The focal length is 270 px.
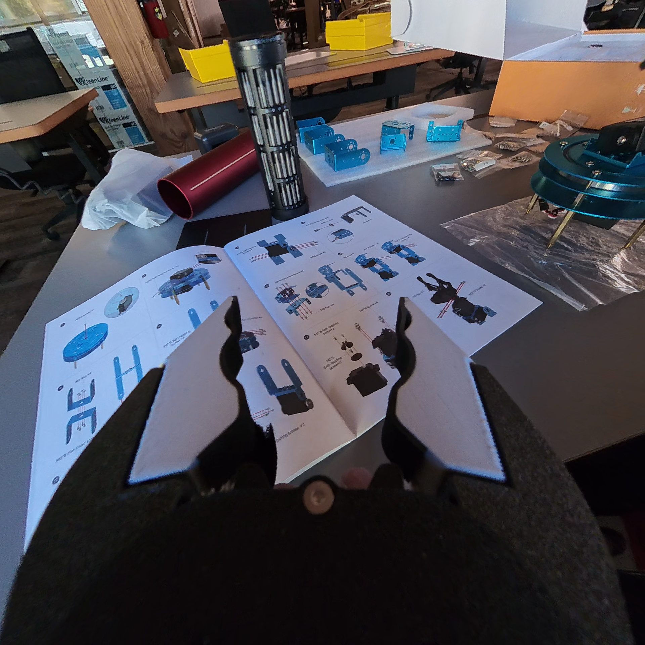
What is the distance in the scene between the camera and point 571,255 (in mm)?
279

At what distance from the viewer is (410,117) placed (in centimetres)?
55.1

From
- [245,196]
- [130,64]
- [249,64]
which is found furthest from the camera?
[130,64]

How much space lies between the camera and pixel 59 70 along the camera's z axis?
274.6cm

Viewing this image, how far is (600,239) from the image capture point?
11.52 inches

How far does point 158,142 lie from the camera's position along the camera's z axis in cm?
213.2

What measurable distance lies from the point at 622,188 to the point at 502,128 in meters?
0.40

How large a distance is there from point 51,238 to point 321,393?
266.1 centimetres

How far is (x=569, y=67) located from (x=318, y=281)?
586 mm

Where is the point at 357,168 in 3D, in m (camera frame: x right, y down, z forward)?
(0.060, -0.262, 0.460)

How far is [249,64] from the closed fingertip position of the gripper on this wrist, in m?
0.27

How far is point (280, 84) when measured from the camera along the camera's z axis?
280mm

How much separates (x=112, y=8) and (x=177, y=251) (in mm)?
2453

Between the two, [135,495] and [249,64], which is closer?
[135,495]

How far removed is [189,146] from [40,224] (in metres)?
1.35

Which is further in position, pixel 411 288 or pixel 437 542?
pixel 411 288

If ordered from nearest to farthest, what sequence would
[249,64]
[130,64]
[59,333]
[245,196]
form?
[249,64]
[59,333]
[245,196]
[130,64]

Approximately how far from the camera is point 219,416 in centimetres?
7.1

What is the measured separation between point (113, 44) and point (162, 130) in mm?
471

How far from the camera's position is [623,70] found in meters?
0.41

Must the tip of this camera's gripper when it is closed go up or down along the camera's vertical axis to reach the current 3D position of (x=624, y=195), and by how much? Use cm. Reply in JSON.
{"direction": "up", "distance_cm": 9.3}

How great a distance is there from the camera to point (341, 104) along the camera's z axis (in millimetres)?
1184

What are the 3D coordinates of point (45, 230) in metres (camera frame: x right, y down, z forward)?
(-1.949, -0.649, 1.904)

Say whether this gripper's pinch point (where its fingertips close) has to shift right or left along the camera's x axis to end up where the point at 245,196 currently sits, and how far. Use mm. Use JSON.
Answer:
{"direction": "left", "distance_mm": 127}

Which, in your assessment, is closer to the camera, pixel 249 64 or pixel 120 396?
pixel 120 396

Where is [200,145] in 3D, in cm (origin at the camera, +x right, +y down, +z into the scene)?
(-23.0, -33.2, 50.8)

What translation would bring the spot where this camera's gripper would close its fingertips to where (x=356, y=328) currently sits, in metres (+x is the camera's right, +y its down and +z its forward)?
(0.031, 0.020, 0.094)
